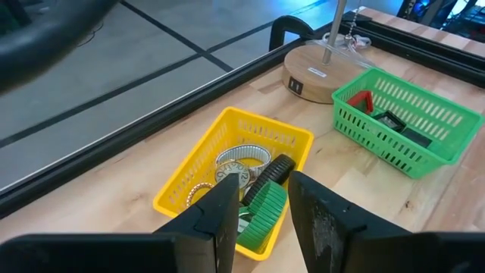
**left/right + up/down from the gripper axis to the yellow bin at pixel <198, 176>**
left by 0.062 meters and down by 0.079 meters

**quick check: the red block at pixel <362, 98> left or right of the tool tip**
right

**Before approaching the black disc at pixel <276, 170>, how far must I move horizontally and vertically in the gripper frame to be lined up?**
right by 0.024 meters and down by 0.066 meters

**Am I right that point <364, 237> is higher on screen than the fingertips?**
no

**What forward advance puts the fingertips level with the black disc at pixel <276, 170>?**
0.140 meters

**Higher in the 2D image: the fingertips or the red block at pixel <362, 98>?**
the red block at pixel <362, 98>

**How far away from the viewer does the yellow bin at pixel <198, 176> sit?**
0.278 meters

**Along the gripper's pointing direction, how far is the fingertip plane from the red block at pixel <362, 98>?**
0.263 meters

